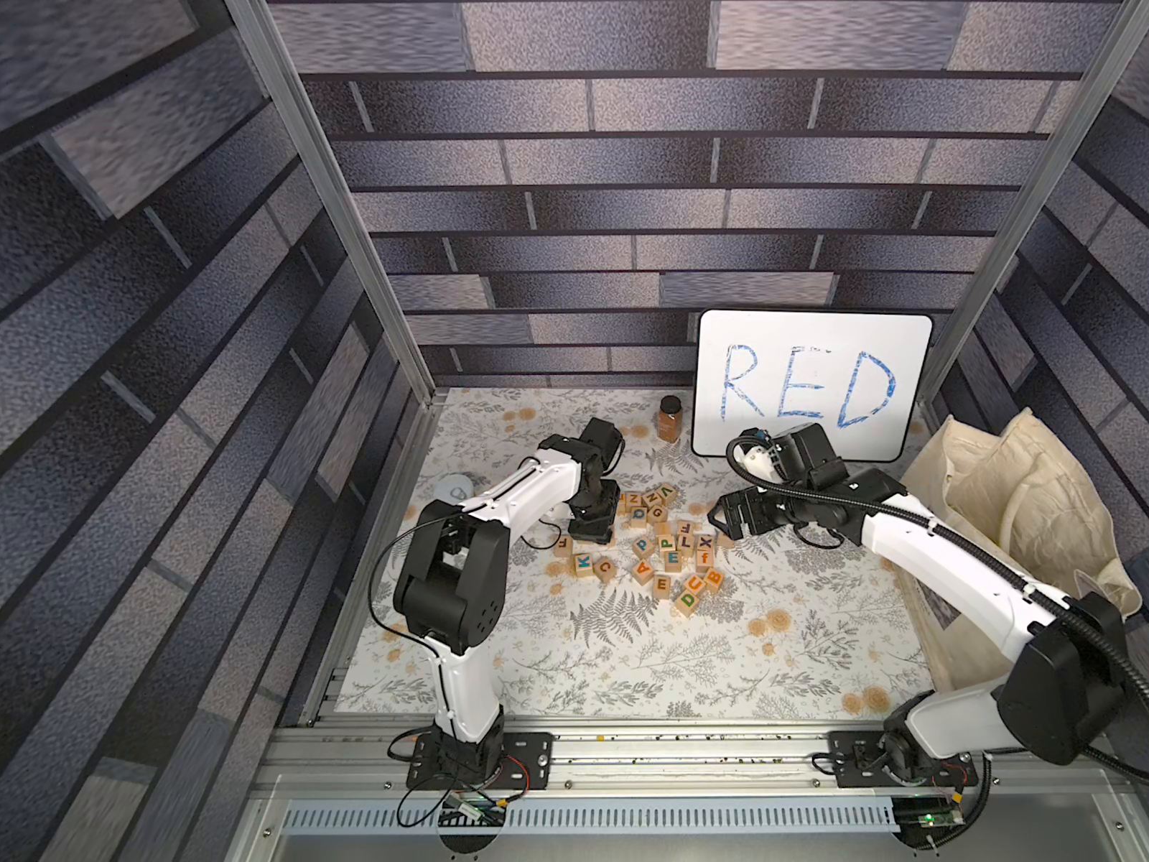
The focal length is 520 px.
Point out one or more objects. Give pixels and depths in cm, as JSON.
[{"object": "wooden block letter D", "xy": [686, 603], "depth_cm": 88.2}, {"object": "brown spice jar", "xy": [671, 417], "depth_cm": 107.9}, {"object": "white dry-erase board", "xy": [860, 375], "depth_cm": 96.6}, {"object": "wooden block letter G", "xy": [605, 568], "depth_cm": 92.1}]
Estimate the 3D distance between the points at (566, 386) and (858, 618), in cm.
80.4
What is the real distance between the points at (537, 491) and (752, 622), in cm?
48.8
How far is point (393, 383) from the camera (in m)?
1.14
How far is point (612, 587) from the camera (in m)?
0.93
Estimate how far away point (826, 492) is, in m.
0.60
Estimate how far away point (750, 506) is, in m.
0.73
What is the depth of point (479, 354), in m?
1.20
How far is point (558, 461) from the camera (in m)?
0.66
